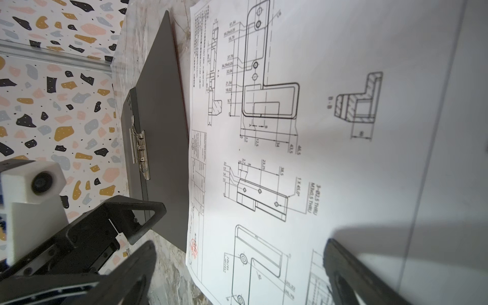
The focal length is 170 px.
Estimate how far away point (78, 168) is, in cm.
64.6
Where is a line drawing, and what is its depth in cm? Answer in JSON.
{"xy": [356, 106], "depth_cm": 8.1}
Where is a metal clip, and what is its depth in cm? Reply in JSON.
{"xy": [138, 138], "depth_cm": 37.7}
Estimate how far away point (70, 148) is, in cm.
63.3
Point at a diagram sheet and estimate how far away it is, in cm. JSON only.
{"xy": [317, 81], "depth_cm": 9.3}
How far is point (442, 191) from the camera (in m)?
0.063
